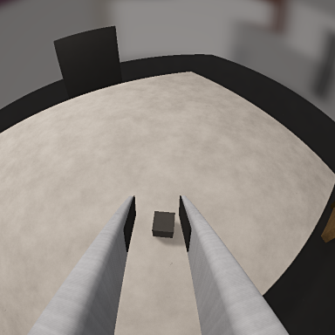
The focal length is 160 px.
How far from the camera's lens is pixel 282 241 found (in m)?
0.231

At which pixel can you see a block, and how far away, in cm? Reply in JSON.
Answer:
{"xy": [163, 224], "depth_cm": 22.8}

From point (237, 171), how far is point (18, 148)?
65.7 cm

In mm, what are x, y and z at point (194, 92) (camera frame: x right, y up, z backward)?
(111, 305, -606)

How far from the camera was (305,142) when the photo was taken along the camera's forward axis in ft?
5.103

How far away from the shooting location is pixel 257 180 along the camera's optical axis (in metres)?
0.323

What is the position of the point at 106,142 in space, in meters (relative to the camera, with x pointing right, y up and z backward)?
(-0.156, 0.064, -0.391)

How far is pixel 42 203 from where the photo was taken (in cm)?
26.6

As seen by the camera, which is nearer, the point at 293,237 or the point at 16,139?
the point at 293,237

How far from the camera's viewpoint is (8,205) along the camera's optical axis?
0.249 m

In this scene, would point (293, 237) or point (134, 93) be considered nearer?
point (293, 237)

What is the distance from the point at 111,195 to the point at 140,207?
0.065 meters

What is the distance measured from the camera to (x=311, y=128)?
1820 millimetres

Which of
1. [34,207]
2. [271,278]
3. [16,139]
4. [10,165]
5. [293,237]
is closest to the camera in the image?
[271,278]

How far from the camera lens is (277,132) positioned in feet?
1.486

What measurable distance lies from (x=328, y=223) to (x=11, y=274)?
1808 millimetres

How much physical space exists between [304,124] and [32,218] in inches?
119.26

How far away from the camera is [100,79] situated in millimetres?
1252
